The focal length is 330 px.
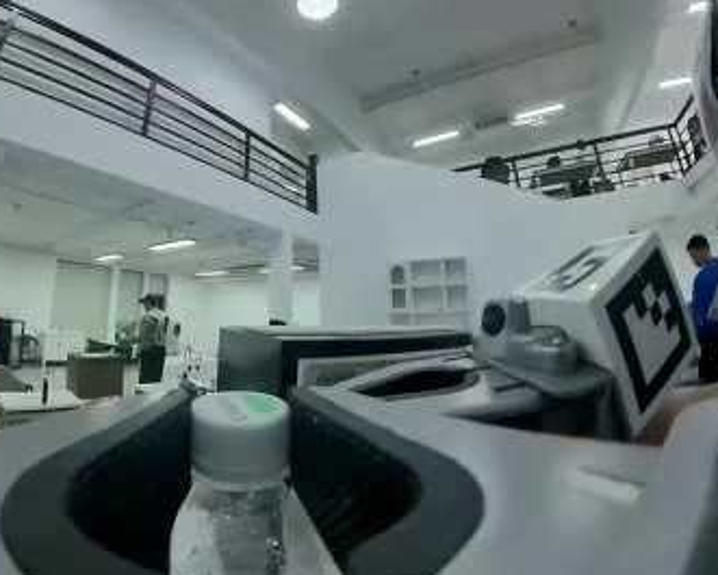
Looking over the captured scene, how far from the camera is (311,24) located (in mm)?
4355

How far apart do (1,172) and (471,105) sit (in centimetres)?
861.4

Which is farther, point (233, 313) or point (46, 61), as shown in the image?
point (233, 313)

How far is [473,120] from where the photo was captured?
301.51 inches

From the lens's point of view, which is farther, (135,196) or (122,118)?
(135,196)

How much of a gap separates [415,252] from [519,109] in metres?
5.509

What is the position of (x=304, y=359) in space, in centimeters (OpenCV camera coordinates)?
(-6.2, 8.8, 39.8)

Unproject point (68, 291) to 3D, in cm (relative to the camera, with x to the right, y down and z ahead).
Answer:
(-545.1, 30.6, 466.2)

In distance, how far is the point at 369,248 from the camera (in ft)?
15.604

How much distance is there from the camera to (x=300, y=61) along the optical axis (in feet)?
16.141

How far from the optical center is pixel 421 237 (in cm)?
449.3

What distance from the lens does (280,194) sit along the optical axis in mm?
4758

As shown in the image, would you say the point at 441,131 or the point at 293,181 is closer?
the point at 293,181

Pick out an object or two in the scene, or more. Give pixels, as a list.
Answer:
- clear green-labelled bottle [241,539]

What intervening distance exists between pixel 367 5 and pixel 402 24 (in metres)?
0.764

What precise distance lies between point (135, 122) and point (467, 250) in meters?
4.096

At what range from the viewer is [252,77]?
4.287 m

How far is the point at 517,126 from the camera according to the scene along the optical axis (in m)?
7.787
